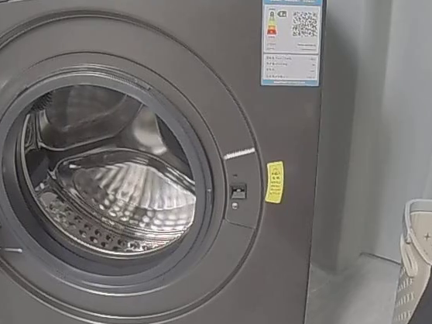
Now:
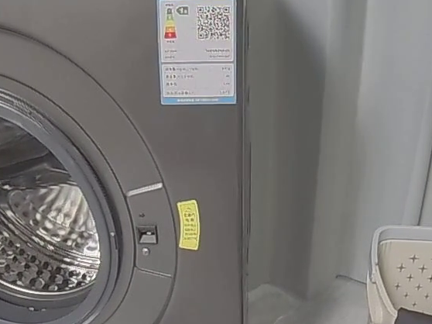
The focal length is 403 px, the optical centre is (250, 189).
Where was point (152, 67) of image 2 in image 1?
[256, 55]
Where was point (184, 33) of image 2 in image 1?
[282, 31]
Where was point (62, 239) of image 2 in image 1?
[118, 215]
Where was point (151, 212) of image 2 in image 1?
[243, 173]
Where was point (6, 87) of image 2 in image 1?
[126, 68]
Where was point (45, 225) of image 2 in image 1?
[104, 202]
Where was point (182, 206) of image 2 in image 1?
[270, 166]
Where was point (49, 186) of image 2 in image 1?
[111, 166]
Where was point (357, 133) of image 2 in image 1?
[383, 123]
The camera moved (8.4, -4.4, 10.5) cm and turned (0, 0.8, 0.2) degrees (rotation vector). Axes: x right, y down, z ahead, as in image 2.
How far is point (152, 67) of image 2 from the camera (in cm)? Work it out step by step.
Same point in image 1: (256, 55)
Lens distortion: too large to triangulate
Depth by eye ≈ 33.7 cm
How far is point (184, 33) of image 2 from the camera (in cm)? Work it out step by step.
Same point in image 1: (282, 31)
Lens distortion: too large to triangulate
Depth by eye ≈ 32.6 cm
